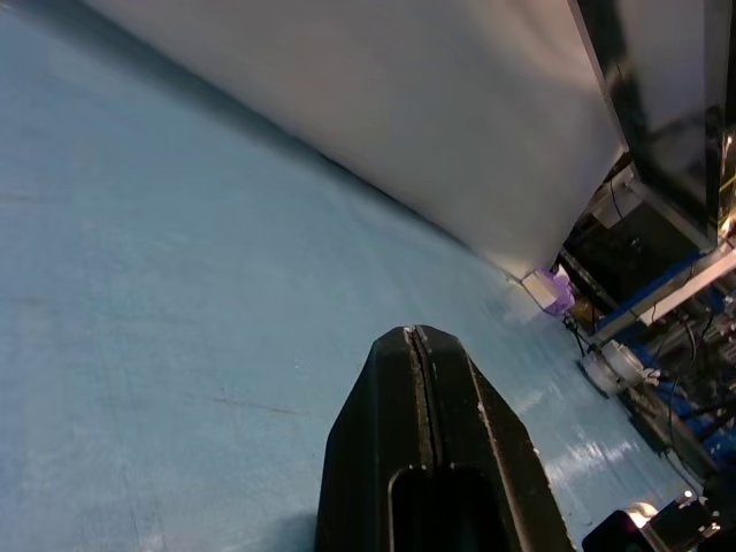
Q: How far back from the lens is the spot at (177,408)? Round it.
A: 21 centimeters
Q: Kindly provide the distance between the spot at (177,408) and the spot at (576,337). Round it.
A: 101 centimeters
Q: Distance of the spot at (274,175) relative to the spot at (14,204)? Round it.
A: 28 centimeters
